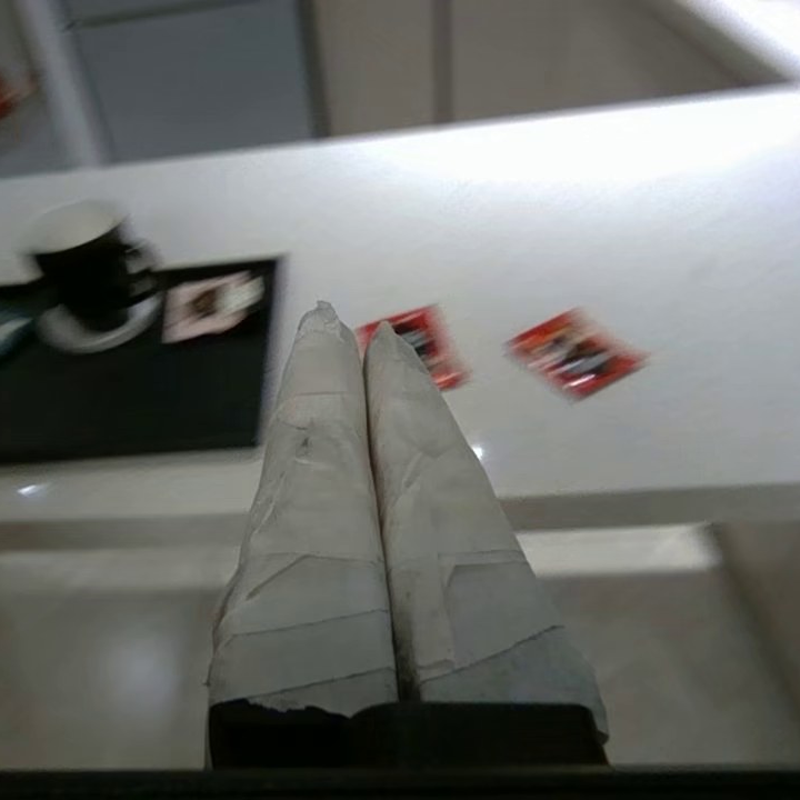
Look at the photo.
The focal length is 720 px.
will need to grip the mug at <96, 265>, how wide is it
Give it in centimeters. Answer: Probably around 10.9 cm.
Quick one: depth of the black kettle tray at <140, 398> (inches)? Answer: Roughly 22.9 in.
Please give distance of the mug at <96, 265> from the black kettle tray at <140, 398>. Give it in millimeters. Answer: Approximately 119 mm.
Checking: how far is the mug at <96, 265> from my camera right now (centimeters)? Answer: I'd say 59.5 cm.
